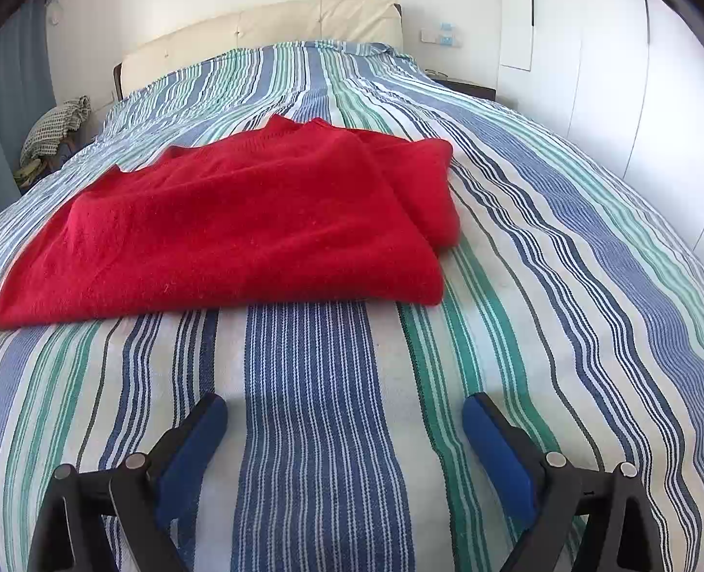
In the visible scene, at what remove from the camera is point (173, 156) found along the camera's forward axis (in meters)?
0.27

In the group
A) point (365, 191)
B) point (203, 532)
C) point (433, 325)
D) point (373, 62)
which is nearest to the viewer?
point (203, 532)

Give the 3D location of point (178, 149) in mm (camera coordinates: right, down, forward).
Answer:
(-199, -165, 280)

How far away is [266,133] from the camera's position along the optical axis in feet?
0.89

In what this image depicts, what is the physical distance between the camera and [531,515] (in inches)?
1.72

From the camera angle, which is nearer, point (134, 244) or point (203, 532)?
point (203, 532)

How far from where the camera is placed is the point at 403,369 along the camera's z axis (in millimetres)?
100

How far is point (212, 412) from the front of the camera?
8.0cm

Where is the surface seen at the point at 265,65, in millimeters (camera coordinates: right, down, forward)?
(-355, -959, 989)

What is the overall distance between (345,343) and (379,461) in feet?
0.15

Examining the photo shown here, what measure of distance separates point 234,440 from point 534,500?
89 millimetres

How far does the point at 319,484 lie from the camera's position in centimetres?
7.2

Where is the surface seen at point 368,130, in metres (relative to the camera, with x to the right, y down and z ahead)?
(0.019, -0.166, 0.288)

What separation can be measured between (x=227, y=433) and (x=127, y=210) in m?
0.14

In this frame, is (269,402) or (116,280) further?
(116,280)

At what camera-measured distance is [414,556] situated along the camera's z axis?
2.16 inches

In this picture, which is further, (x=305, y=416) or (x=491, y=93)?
(x=491, y=93)

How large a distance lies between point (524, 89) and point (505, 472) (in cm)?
178.8

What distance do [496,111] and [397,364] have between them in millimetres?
472

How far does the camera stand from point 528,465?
0.06m

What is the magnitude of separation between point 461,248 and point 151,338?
6.07 inches

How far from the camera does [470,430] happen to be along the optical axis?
0.269ft

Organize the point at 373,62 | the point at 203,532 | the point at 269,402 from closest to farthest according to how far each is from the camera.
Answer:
the point at 203,532
the point at 269,402
the point at 373,62
